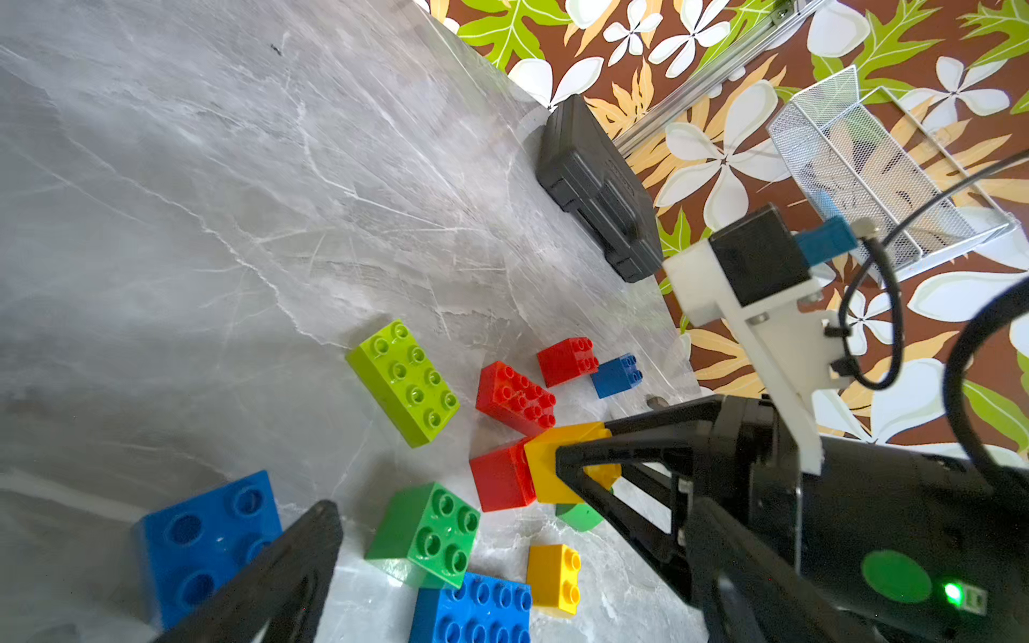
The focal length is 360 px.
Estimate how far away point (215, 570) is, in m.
0.11
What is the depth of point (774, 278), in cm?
13.8
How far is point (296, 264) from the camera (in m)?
0.20
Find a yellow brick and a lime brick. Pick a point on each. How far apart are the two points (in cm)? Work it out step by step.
Yellow brick: pixel (555, 563), depth ≈ 22.6 cm
Lime brick: pixel (394, 369), depth ≈ 19.5 cm
Gap in the image plane ≈ 14.9 cm
Depth gap = 22.6 - 19.5 = 3.1 cm
Distance = sqrt(gap in the image plane^2 + depth gap^2) = sqrt(14.9^2 + 3.1^2) = 15.2 cm
